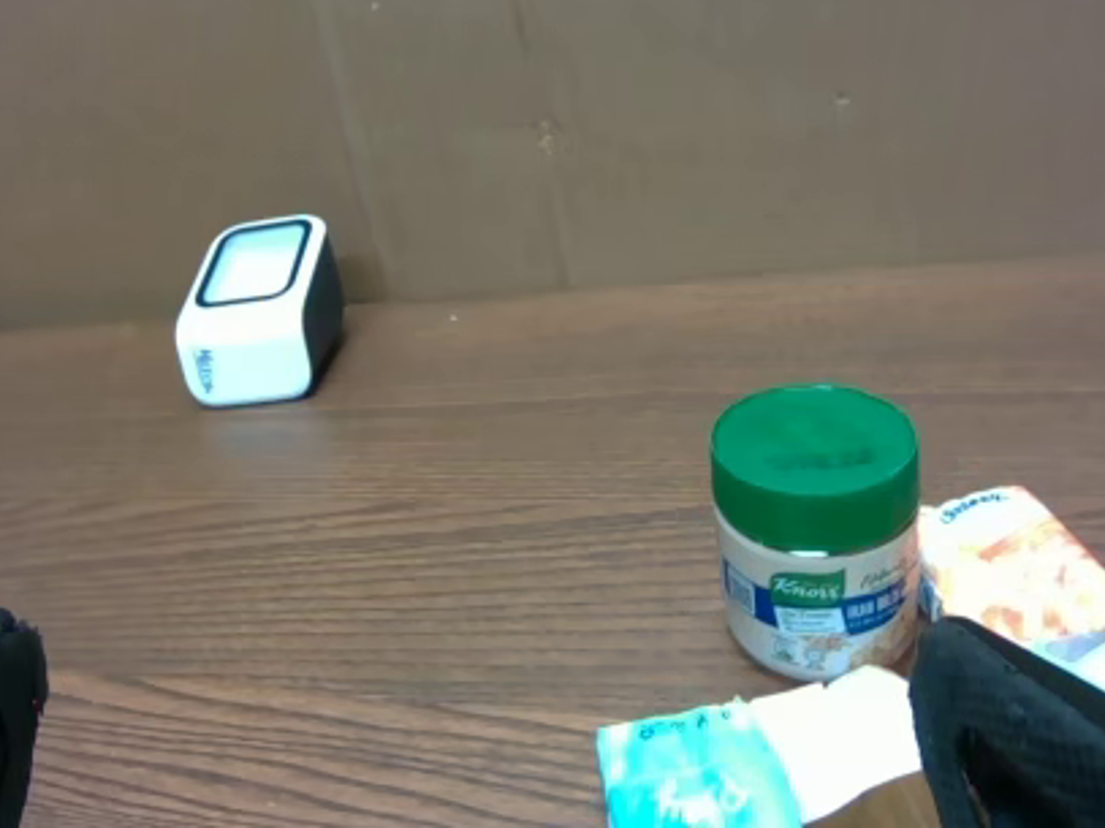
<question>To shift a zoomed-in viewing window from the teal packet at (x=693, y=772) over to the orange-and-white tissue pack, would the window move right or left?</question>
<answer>right</answer>
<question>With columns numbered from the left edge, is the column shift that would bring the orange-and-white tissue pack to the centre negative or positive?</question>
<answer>negative</answer>
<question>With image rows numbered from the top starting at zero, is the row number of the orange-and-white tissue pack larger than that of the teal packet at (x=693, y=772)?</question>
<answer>no</answer>
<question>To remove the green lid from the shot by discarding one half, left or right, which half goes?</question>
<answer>right</answer>
